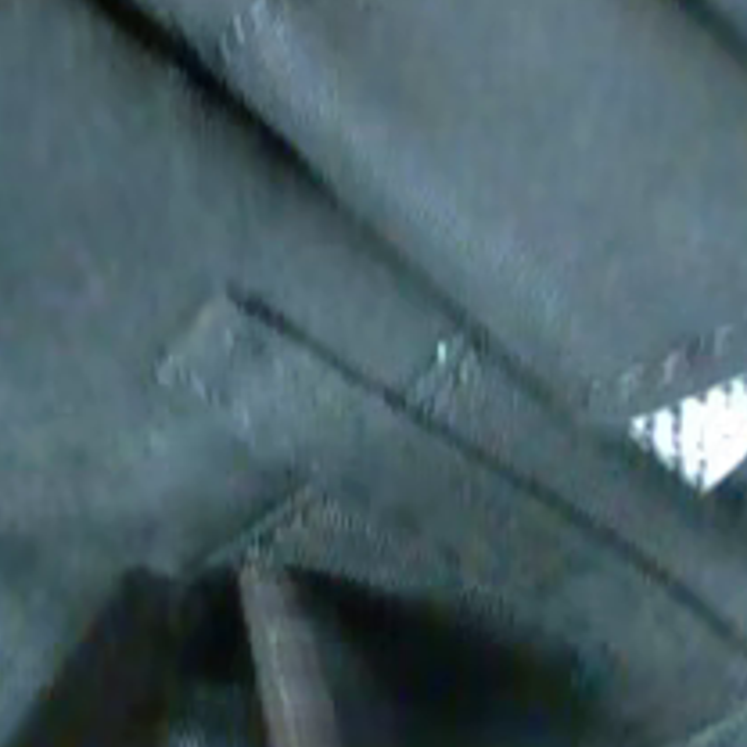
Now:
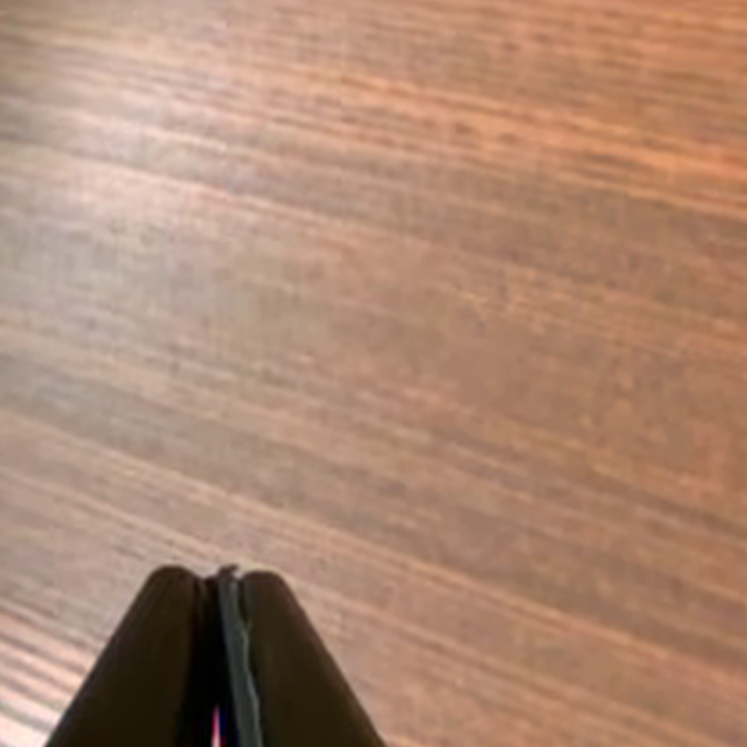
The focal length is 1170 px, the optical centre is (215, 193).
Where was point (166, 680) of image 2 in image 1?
on the gripper
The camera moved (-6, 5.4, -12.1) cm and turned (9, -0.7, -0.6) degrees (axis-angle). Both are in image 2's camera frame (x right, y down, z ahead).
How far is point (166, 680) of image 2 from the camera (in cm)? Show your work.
Same point in image 1: it moves with the camera, so can't triangulate
Depth by eye ≈ 7.1 cm
